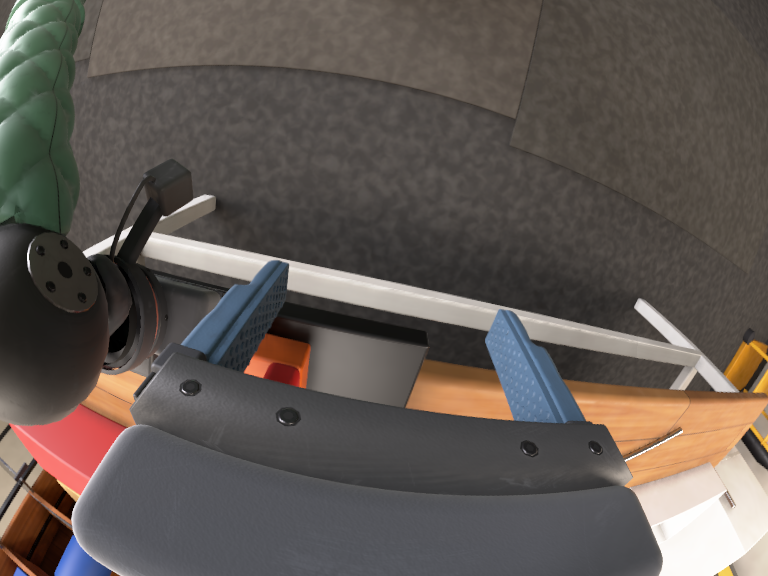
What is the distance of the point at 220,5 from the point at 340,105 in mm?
660

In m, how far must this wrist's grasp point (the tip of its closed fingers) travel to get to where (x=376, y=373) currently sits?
0.20

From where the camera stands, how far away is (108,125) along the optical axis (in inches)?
37.89

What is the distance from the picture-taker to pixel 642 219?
110.4cm

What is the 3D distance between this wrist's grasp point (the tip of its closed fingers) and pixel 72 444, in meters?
0.76

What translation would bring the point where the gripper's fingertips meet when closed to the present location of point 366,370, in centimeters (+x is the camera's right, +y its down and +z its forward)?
(-2.2, 7.8, 17.8)

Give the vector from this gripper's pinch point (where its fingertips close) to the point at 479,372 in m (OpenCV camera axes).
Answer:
(0.127, 0.108, 0.272)

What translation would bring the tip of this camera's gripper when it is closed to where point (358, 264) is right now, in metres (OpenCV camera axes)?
(-0.102, -0.098, 1.092)

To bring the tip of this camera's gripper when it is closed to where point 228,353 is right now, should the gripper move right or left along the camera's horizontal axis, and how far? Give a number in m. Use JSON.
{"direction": "left", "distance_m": 0.050}

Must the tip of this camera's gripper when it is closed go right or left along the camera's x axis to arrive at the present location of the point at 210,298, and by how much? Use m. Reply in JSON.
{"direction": "left", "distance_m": 0.110}

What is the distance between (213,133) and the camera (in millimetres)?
1018

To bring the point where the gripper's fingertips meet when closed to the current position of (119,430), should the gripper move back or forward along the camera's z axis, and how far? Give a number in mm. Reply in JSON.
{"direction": "forward", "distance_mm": 328}

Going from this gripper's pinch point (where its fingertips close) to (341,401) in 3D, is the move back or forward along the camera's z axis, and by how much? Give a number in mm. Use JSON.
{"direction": "back", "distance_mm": 90}

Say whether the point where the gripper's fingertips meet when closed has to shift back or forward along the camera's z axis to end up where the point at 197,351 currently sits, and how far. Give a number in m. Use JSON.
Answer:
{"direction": "back", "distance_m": 0.077}

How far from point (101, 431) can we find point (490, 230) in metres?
1.33

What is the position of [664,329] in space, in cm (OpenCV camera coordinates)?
(124.4, 18.4, 106.0)

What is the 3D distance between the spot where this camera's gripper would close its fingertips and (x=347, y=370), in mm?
200

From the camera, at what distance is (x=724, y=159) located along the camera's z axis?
0.90 m

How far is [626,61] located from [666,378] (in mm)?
1893

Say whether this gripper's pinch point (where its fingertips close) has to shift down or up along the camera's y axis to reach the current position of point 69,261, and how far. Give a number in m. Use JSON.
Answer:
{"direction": "up", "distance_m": 0.018}
